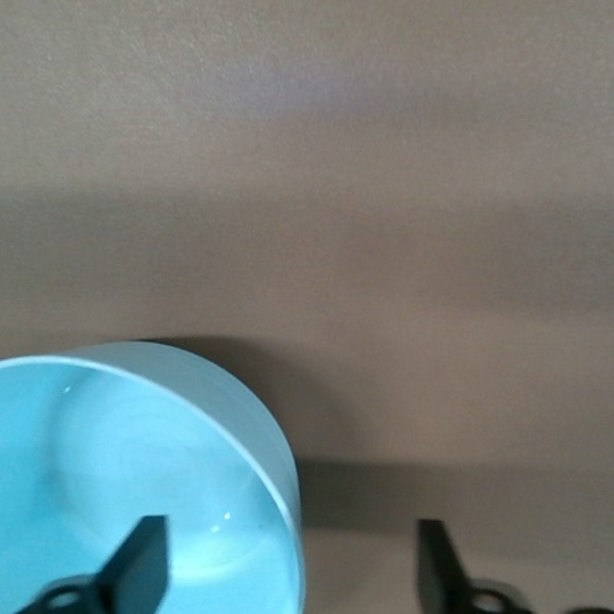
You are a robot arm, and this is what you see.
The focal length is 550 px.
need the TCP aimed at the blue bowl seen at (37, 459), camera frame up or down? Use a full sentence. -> For the jaws to point directly at the blue bowl, the camera frame direction is up.
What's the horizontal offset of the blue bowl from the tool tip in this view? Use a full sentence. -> Taken left-right from the claw, the blue bowl is located 0.092 metres to the left.
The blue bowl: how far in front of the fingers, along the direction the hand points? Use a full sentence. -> The remaining forward travel before the fingers are even with the blue bowl is 0.029 metres.
